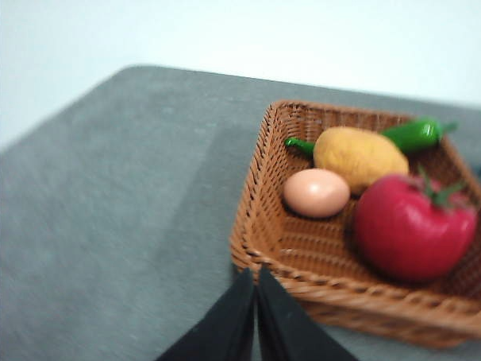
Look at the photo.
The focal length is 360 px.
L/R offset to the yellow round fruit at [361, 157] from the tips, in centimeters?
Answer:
Around 9.6 centimeters to the right.
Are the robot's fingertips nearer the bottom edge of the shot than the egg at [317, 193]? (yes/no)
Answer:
Yes.
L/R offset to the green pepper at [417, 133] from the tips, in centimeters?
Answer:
Around 16.5 centimeters to the right.
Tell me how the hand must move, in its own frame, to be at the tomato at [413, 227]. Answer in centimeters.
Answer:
Move the gripper 10.2 centimeters to the right, 3.4 centimeters down and 11.0 centimeters forward.
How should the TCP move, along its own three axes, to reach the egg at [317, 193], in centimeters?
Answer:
The fingertips will meet the egg at [317, 193] after a gripper-frame move of 5.0 centimeters to the right, 3.7 centimeters down and 17.9 centimeters forward.
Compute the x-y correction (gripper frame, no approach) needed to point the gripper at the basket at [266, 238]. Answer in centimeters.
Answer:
In the tool frame, pointing the fingers straight at the basket at [266, 238] calls for a shift of 0.7 centimeters to the right and 5.6 centimeters down.
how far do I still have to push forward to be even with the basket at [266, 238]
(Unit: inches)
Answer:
Around 5.2 inches to go.
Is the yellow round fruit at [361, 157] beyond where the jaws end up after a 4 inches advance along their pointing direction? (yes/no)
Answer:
yes
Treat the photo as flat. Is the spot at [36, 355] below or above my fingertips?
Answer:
The spot at [36, 355] appears below the fingertips in the photo.
